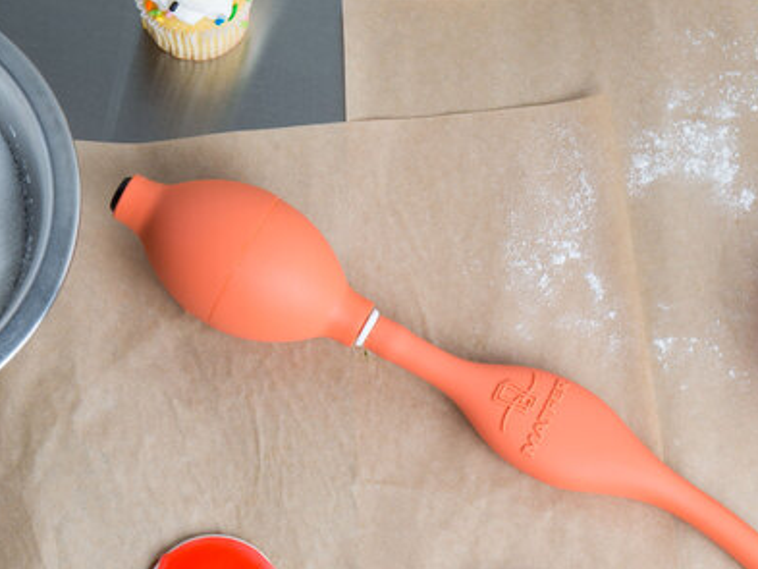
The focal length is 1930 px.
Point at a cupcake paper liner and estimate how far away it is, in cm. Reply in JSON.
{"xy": [195, 33], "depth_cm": 76.0}
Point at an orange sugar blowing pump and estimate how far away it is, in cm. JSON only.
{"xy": [506, 407], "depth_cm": 72.5}
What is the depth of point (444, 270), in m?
0.762
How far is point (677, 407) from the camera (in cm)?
75.5
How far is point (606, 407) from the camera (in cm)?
73.4
